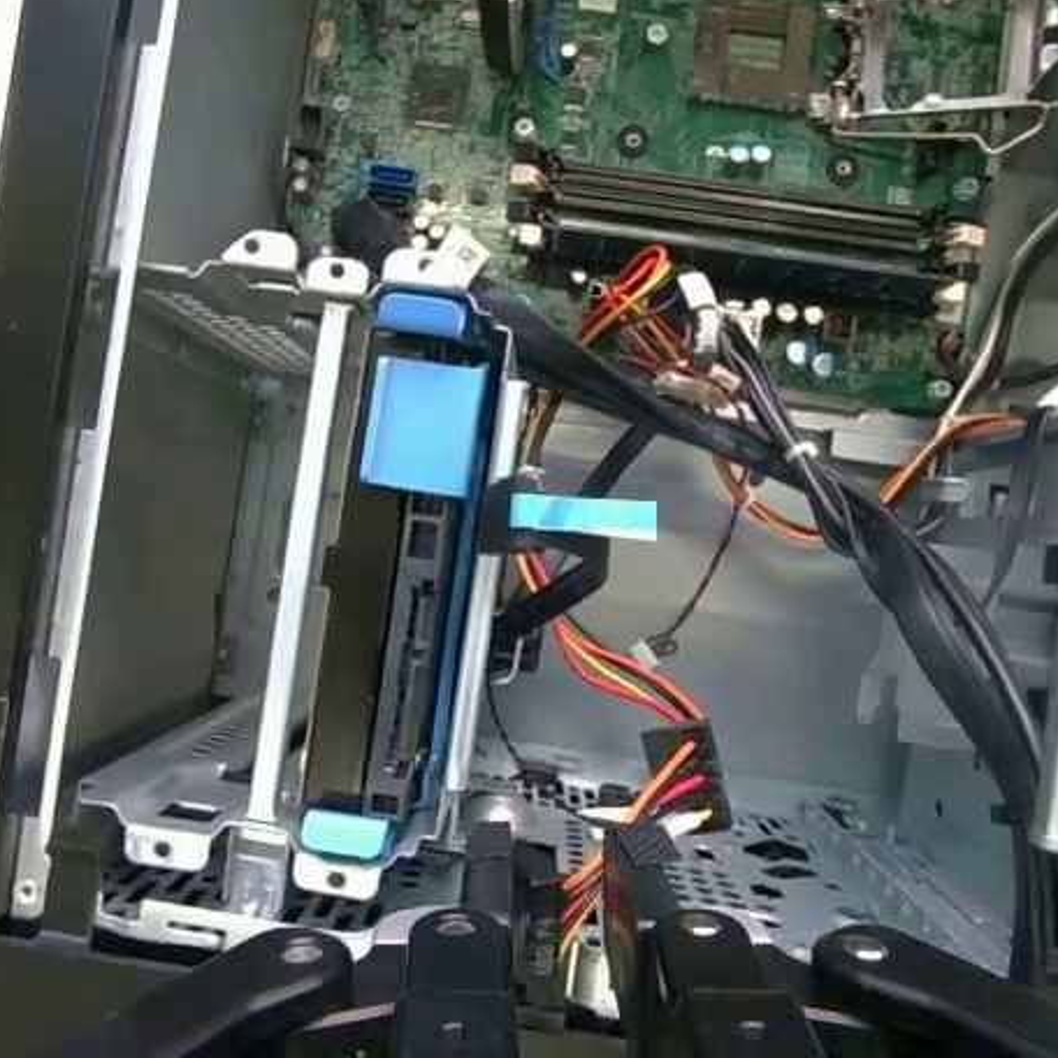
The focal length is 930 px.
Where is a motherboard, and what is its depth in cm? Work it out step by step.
Location: (741, 82)
Edges: (301, 112), (985, 181)
Size in pixels = √((985 - 301)² + (181 - 112)²) = 687 px
Real size ≈ 24.2 cm
Distance = focal length · real size / size in pixels = 930 · 24.2 / 687 = 32.8 cm
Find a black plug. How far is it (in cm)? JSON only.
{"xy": [708, 766], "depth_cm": 20.4}
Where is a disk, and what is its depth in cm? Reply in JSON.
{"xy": [397, 604], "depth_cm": 19.0}
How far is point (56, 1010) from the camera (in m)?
0.170
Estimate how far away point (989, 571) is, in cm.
27.0
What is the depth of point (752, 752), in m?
0.338
